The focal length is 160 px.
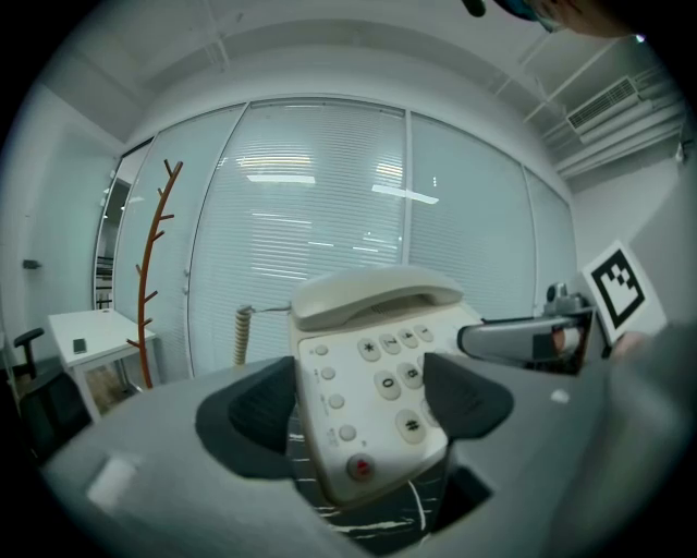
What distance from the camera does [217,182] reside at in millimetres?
674

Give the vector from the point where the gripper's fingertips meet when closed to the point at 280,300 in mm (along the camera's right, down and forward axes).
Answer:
(-331, 50, 594)

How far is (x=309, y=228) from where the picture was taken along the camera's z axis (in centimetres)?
72.2

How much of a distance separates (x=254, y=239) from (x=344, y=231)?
16.88 inches

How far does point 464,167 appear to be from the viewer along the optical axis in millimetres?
783

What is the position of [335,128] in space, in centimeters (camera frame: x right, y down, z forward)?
(-9.1, -85.1, 74.2)

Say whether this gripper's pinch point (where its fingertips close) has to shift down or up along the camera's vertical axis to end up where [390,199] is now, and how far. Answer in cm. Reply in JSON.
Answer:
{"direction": "up", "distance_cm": 43.4}

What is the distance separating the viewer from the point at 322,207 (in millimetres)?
728

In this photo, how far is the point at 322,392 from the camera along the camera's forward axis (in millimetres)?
79

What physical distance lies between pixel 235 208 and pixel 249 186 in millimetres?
133

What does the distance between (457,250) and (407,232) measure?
0.970 ft

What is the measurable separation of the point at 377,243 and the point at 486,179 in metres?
0.897

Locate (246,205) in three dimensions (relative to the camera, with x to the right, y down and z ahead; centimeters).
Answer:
(-52.1, -35.7, 69.4)

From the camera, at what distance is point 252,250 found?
0.695 metres

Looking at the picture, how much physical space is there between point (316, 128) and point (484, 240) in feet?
3.784

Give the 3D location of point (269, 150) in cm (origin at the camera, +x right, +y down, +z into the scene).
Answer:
(-44.9, -69.0, 70.9)

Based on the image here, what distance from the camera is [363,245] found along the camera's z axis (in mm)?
739

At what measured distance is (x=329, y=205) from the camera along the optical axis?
73.1cm

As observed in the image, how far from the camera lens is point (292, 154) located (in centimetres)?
72.0

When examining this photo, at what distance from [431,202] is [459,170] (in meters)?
0.339

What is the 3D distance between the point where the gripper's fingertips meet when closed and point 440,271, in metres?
0.782

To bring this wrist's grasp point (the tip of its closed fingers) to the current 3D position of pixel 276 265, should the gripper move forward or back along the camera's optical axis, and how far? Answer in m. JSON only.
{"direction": "forward", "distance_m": 0.595}
